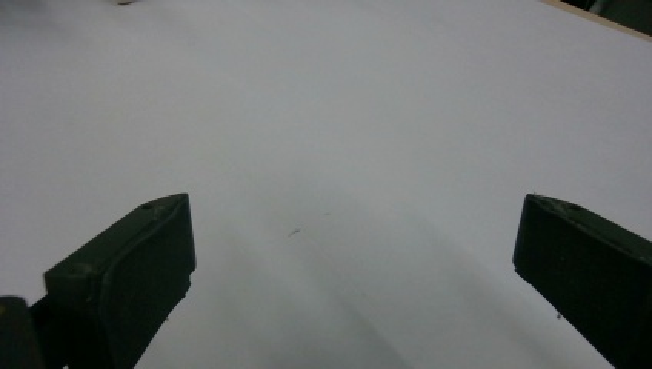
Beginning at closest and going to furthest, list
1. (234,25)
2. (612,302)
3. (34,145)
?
(612,302) → (34,145) → (234,25)

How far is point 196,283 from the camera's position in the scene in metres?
0.138

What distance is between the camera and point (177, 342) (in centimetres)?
12.4

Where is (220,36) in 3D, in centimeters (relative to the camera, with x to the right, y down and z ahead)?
(-8.1, -11.4, 25.7)

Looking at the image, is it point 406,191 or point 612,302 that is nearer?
point 612,302

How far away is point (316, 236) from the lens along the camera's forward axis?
0.515 ft

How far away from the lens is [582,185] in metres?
0.192

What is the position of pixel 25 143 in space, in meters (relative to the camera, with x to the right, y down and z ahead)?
(-0.159, -0.021, 0.176)

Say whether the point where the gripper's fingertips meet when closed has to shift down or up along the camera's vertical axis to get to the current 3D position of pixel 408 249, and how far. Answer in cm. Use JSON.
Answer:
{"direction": "down", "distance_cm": 2.4}

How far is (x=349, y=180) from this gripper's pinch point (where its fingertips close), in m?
0.067

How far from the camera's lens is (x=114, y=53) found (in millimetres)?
232

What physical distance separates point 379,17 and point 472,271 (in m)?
0.240

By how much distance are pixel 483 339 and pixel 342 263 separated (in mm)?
65

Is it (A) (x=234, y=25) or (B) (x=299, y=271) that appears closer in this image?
(B) (x=299, y=271)

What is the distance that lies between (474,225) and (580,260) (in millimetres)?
98

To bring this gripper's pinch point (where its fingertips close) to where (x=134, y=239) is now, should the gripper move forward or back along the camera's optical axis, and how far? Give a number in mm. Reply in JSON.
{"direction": "back", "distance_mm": 48}

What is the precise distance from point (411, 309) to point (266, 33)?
0.230 metres

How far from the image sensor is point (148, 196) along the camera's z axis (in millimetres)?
163

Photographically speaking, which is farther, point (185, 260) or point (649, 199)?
point (649, 199)

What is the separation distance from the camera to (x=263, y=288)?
0.140 m

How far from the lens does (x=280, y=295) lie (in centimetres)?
13.9

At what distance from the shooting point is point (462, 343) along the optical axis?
0.133 meters

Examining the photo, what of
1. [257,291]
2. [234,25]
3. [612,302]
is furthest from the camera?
[234,25]

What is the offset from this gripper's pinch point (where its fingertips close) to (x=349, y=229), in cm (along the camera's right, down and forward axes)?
(0.3, 1.5, 4.8)

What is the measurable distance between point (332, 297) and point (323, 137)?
95mm

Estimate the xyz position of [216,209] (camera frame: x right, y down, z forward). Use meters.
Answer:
(-0.053, 0.013, 0.161)

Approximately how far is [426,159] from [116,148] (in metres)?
0.172
